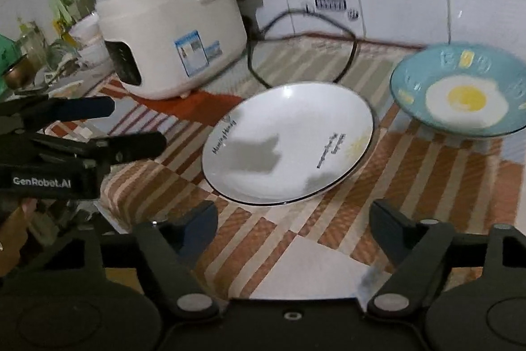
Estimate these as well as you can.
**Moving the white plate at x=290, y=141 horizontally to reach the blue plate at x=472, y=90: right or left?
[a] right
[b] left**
a

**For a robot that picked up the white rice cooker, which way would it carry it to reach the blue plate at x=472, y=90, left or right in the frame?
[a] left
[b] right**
b

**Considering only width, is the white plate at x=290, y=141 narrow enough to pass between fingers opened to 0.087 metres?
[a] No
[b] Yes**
a

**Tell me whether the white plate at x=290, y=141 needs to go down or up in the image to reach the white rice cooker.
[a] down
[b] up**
b

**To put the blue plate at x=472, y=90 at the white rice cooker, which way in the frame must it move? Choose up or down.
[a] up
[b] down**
a

